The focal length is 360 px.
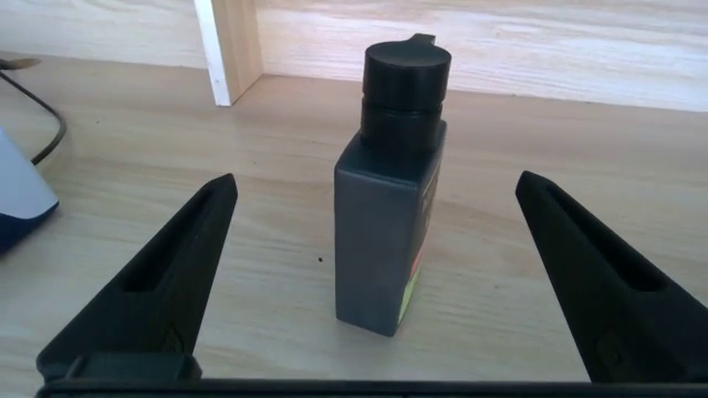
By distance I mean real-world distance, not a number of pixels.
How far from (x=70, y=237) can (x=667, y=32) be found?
0.535 metres

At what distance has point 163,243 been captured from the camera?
0.085m

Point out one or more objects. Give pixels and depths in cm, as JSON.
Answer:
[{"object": "dark grey square bottle", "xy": [381, 231], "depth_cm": 13.7}]

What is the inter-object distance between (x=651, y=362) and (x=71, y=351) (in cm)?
10.4

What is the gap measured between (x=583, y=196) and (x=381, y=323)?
0.194 m

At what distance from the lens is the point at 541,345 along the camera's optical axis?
172 millimetres

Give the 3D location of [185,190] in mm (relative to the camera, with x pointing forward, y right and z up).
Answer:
(251, -118, 7)

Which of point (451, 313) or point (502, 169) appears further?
point (502, 169)

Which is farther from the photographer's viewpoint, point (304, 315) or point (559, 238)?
point (304, 315)

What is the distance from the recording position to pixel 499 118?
355 millimetres

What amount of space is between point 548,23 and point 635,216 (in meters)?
0.221

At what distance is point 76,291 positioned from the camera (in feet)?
0.610

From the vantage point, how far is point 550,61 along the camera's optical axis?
15.13 inches

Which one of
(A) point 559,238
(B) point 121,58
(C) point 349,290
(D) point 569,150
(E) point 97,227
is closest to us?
(A) point 559,238

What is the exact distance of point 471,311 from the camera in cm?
18.5

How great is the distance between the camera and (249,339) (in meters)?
0.167

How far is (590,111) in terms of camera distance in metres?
0.384

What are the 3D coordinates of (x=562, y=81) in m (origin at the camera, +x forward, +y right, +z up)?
(0.396, 0.229, 0.132)
